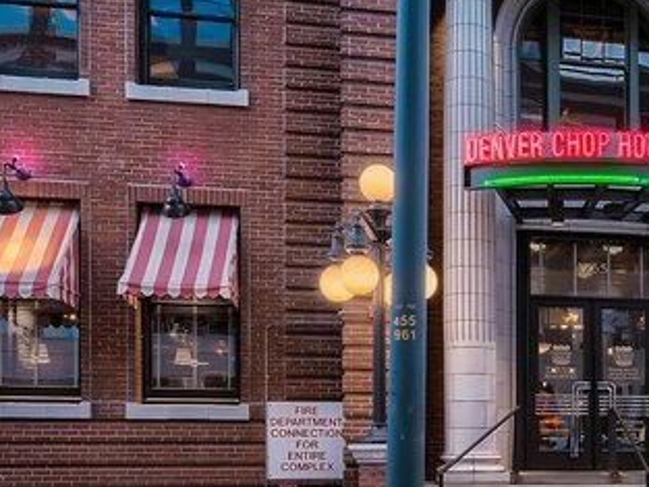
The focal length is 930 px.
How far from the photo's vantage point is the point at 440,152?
13129mm

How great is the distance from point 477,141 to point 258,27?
3.96m

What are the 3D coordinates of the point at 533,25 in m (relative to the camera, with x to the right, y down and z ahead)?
(3.14, -3.23, 13.90)

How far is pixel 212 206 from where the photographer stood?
13.3 metres

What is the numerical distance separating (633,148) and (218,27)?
6228 mm

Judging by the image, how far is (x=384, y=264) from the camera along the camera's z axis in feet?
37.6

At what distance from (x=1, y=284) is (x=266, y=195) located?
142 inches

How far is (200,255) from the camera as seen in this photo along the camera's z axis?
12.7 metres

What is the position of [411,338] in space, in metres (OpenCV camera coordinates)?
(0.57, 0.61, 5.93)

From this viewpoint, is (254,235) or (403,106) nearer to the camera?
(403,106)

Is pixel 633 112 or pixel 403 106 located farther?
pixel 633 112

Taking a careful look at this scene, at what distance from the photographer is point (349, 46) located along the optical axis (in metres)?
12.3

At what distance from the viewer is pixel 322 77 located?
13.4 meters

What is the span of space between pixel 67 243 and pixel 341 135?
3.85m

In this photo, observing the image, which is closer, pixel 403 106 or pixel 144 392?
pixel 403 106

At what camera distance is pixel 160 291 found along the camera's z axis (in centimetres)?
1225

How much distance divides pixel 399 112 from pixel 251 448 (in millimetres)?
7691

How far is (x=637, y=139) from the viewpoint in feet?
35.5

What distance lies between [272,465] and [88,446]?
8.15 ft

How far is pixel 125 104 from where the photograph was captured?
13.3 m

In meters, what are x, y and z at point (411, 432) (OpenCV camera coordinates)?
(0.56, 1.20, 5.84)
